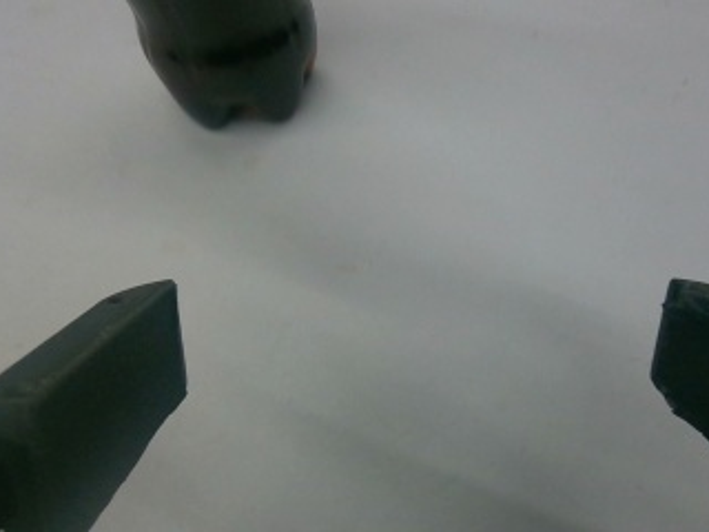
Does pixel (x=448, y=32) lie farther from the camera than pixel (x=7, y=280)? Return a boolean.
true
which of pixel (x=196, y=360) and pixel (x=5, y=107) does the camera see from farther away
pixel (x=5, y=107)
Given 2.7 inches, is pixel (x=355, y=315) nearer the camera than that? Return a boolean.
false
